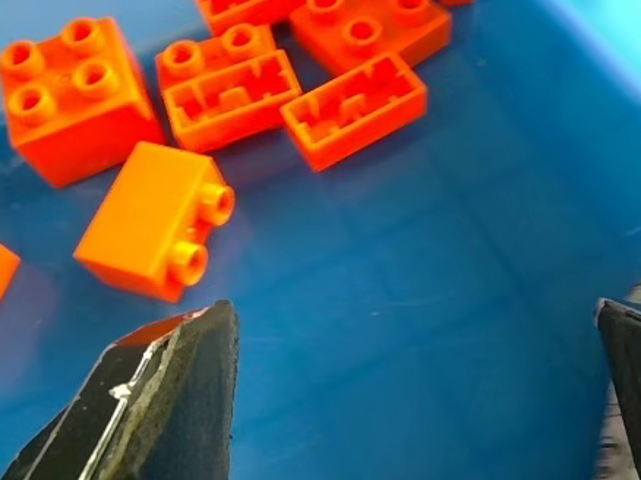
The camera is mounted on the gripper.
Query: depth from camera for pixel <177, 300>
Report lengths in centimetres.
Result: 13.8 centimetres
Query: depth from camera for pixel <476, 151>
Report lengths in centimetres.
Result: 14.4 centimetres
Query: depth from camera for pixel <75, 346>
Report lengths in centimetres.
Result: 13.7 centimetres
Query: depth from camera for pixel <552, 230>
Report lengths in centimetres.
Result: 13.1 centimetres
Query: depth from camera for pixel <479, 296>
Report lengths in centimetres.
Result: 12.8 centimetres
